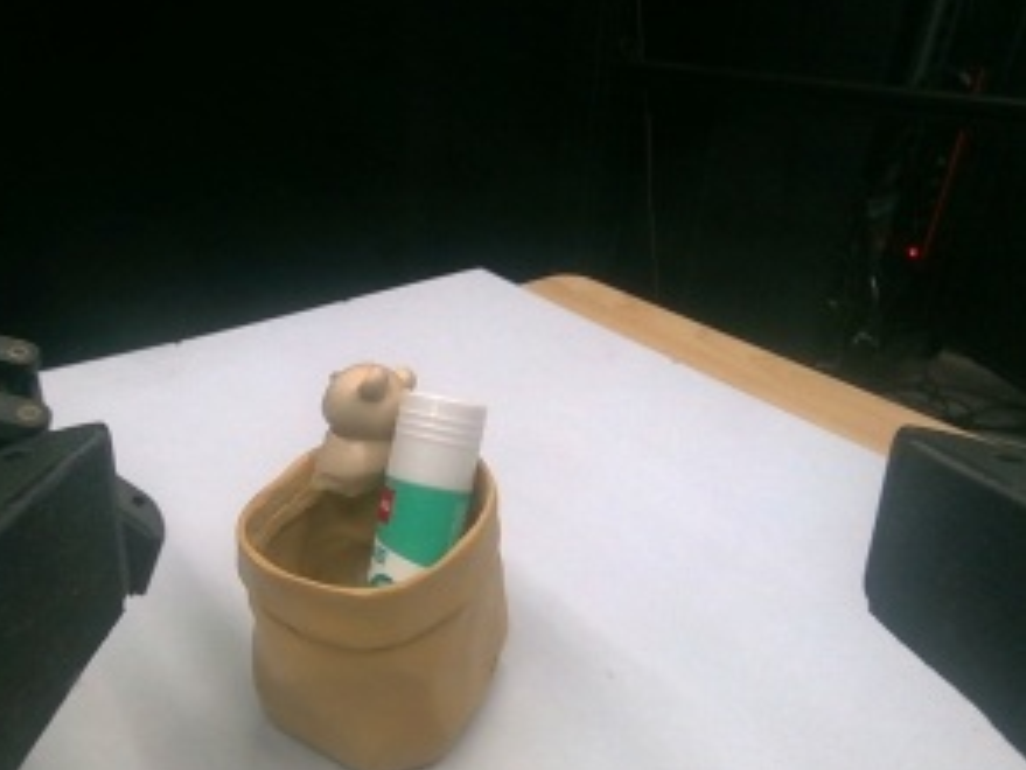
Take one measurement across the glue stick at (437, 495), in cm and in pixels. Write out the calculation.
Actual size ≈ 2.4 cm
Edge pixels: (386, 485), (469, 502)
Size in pixels = √((469 - 386)² + (502 - 485)²) = 85 px
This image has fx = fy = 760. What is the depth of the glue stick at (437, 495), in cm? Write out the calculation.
Distance = focal length × actual size / size in pixels = 760 × 2.4 / 85 = 21.5 cm
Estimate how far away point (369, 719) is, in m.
0.208
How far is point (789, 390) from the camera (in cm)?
47.4
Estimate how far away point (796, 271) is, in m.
1.427
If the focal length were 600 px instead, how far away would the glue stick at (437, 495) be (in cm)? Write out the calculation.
Distance = focal length × actual size / size in pixels = 600 × 2.4 / 85 = 16.9 cm
